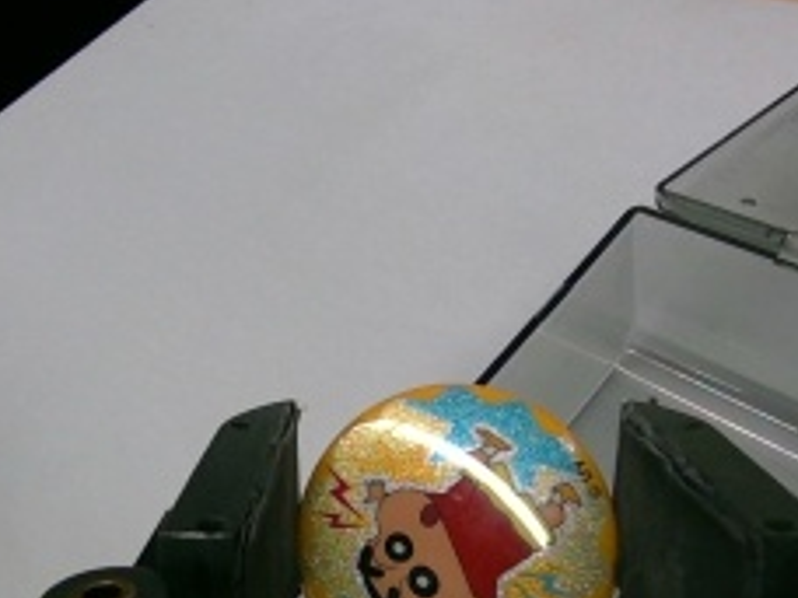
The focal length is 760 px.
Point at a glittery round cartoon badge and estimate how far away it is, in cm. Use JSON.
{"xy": [456, 512], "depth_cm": 8.8}
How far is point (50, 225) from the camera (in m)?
0.30
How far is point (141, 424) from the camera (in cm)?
22.6
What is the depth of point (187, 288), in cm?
25.5
